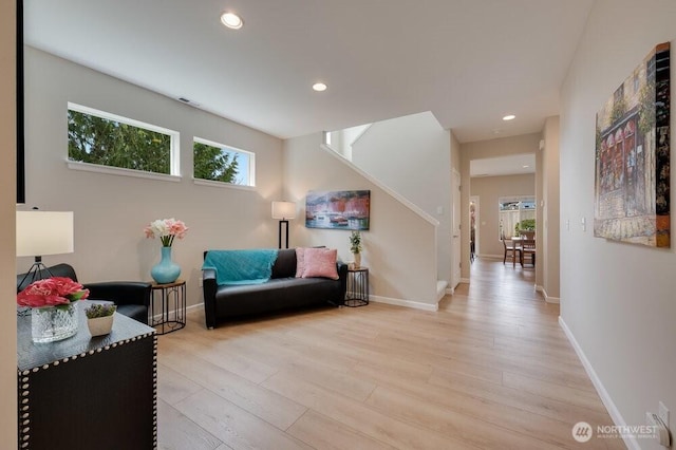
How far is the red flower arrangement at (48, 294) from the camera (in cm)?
108.8
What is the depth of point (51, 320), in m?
1.124
